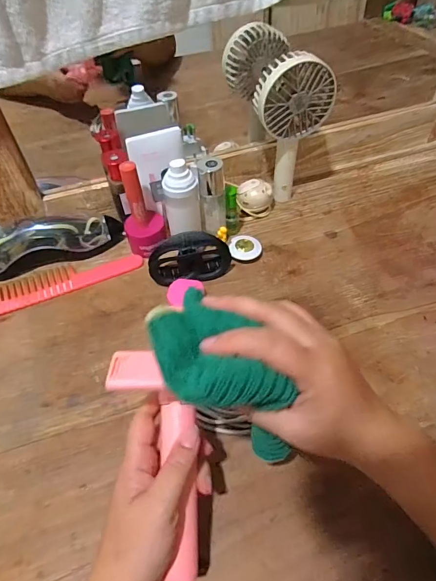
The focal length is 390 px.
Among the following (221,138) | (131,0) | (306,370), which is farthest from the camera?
(221,138)

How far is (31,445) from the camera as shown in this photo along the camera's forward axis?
0.365 metres

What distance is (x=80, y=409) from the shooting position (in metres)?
0.387

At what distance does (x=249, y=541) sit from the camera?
31.1 centimetres

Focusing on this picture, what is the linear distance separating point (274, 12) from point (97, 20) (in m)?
1.415

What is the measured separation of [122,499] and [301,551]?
0.500 feet

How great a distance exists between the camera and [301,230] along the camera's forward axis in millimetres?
540

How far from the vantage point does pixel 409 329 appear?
0.428 m

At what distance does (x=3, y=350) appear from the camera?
1.421ft

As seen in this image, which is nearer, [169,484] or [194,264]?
[169,484]

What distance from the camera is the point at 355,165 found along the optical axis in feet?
2.069

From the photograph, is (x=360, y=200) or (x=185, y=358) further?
(x=360, y=200)

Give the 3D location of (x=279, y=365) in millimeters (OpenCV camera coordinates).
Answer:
(36, 43, 224)

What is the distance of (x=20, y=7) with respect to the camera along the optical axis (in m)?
0.342

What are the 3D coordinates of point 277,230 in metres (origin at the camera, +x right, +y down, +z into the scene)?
(0.083, -0.085, 0.542)

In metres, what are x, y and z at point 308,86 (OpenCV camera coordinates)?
(0.105, -0.237, 0.445)

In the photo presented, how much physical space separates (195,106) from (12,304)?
0.551m

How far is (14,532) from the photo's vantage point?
32.0cm

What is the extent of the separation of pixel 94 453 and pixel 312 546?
0.668 ft

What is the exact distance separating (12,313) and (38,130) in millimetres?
443

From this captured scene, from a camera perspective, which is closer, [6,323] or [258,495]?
[258,495]

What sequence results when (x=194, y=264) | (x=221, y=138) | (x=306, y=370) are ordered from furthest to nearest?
(x=221, y=138), (x=194, y=264), (x=306, y=370)

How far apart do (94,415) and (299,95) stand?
42.0 cm
